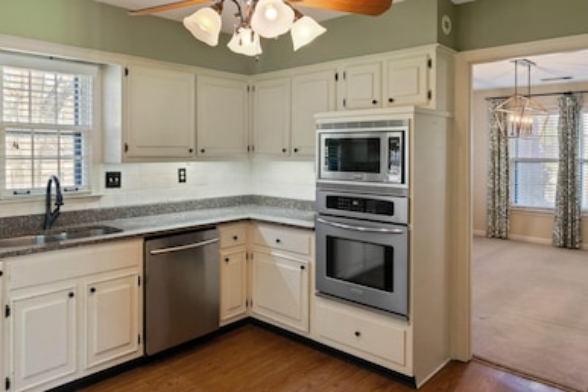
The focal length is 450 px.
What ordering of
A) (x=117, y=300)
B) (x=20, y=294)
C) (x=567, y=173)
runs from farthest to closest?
(x=567, y=173) → (x=117, y=300) → (x=20, y=294)

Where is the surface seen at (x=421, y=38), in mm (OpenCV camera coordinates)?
(859, -1069, 3016)

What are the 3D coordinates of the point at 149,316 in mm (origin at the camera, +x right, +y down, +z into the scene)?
(-964, 792, 3048)

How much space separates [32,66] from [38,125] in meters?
0.40

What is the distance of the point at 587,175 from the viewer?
679 centimetres

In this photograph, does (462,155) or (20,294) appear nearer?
(20,294)

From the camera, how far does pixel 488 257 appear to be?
6.32m

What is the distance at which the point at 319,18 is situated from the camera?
11.5 ft

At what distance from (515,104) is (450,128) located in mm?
3299

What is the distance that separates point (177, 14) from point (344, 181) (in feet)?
6.02

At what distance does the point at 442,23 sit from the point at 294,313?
2327mm

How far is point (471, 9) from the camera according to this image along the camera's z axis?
311 cm

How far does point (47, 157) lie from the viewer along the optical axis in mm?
3026

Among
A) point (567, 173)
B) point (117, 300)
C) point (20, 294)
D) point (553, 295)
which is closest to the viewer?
point (20, 294)

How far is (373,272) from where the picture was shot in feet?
9.93

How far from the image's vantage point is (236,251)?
11.9ft

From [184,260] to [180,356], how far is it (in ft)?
2.20

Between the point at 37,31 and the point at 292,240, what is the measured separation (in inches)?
88.5

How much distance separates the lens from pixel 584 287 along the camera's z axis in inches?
201

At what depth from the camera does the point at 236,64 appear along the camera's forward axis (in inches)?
157

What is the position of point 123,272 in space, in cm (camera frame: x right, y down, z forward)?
(-109, 48, 289)

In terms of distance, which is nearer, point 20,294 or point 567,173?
point 20,294
